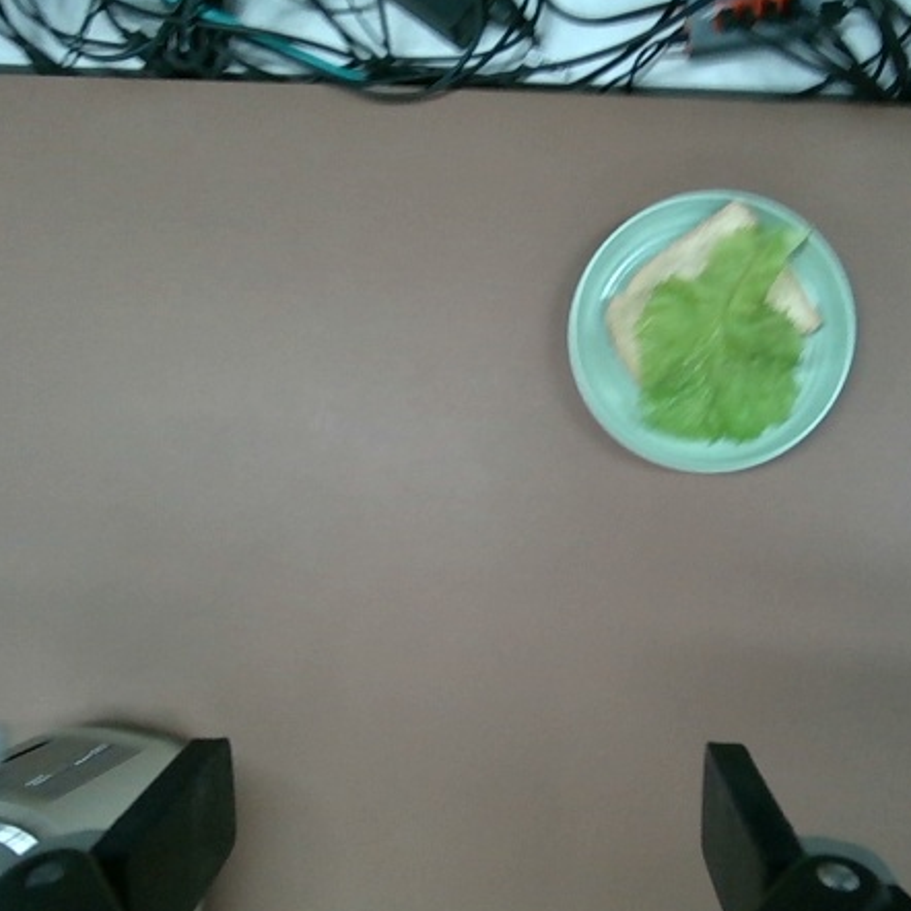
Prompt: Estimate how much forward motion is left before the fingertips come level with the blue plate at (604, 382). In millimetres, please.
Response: 424 mm.

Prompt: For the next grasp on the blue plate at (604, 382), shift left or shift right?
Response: Right.

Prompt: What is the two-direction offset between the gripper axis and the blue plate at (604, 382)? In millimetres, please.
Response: 72 mm to the right, 103 mm up.

